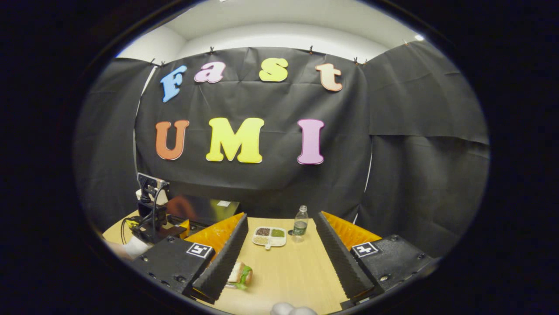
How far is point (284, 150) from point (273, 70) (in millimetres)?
624

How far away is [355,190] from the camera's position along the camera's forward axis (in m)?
0.871

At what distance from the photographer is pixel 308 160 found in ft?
2.643

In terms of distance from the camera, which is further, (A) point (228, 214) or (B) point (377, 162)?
(B) point (377, 162)

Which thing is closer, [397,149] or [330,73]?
[397,149]

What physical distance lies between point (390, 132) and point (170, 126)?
142.2 centimetres

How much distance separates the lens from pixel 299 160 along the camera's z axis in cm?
80.9

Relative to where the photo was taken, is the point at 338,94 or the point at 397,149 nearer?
the point at 397,149

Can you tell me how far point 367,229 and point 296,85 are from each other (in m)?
1.244

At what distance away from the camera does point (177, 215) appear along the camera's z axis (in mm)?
396

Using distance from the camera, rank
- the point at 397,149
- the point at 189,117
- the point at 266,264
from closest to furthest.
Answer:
the point at 266,264 → the point at 397,149 → the point at 189,117

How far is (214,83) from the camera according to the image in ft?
2.361

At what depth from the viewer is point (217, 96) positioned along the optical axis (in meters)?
0.739

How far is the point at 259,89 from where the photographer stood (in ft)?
2.499

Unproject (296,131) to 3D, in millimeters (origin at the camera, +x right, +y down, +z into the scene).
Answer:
(96, -198, 804)

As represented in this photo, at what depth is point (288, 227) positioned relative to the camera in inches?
28.81

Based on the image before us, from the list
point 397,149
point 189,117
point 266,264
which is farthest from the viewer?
point 189,117

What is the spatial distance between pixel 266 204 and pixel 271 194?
86 millimetres

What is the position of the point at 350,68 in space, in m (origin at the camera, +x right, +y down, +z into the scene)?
(0.556, -0.827, 0.765)

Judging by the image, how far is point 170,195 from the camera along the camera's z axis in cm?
74.1

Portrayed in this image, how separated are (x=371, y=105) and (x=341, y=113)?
28.2 cm

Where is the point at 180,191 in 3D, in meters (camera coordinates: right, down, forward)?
(-0.683, 0.237, 0.752)

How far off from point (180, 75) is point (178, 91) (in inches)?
6.97
